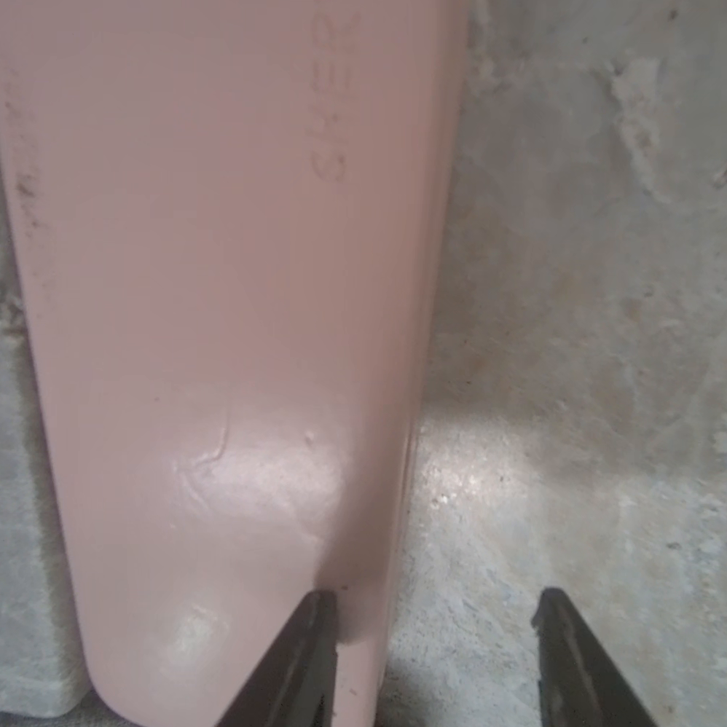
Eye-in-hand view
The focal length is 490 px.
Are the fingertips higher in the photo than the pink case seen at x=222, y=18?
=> no
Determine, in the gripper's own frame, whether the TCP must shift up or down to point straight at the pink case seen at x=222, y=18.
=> up
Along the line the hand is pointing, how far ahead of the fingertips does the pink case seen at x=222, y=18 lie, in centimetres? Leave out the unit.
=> 1.7
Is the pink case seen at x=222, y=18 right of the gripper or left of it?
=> left
